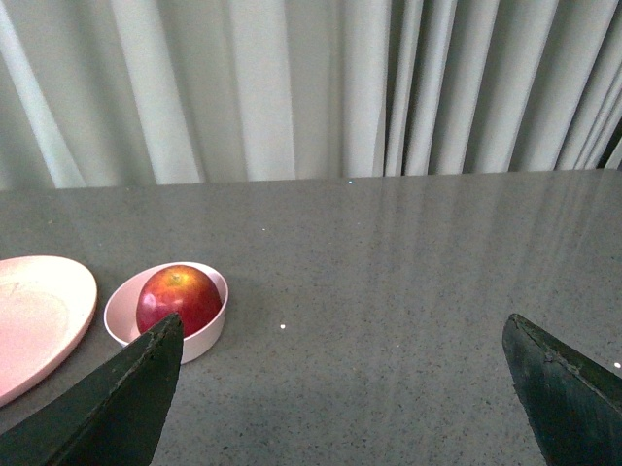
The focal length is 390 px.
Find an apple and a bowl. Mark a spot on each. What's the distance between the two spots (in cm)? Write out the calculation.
Apple: pixel (178, 288), depth ≈ 35.7 cm
Bowl: pixel (120, 313), depth ≈ 38.6 cm
Difference in the image plane ≈ 7.4 cm
Depth difference = 38.6 - 35.7 = 2.9 cm
Total distance = sqrt(difference in the image plane^2 + depth difference^2) = sqrt(7.4^2 + 2.9^2) = 7.9 cm
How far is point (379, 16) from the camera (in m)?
0.545
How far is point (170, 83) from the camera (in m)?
0.615
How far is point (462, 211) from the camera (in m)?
0.624
